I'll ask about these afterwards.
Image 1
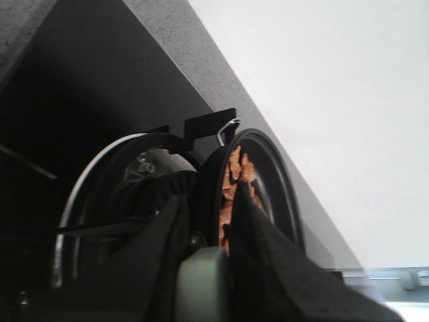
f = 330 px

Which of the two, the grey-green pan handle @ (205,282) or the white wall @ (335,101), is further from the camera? the white wall
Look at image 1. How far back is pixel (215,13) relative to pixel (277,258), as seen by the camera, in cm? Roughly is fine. 31 cm
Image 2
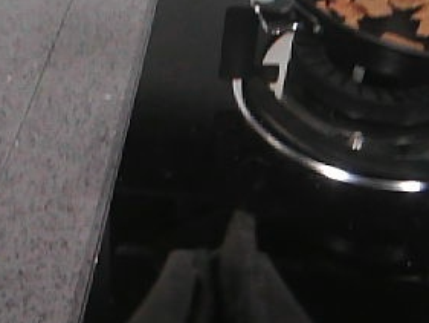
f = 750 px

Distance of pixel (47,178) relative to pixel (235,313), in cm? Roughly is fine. 31 cm
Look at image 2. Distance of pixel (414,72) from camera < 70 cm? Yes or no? yes
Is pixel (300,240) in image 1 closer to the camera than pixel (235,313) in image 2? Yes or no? no
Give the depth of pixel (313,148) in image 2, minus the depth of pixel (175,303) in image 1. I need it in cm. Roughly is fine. 33 cm
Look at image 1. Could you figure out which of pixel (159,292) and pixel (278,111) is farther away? pixel (278,111)
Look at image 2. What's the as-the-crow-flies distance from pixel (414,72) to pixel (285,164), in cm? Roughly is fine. 9 cm
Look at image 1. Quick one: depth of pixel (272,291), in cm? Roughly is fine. 7 cm
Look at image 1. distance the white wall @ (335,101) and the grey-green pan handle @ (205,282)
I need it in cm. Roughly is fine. 44 cm
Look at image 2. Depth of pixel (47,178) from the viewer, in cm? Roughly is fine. 40 cm
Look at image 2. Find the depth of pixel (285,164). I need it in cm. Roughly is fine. 42 cm
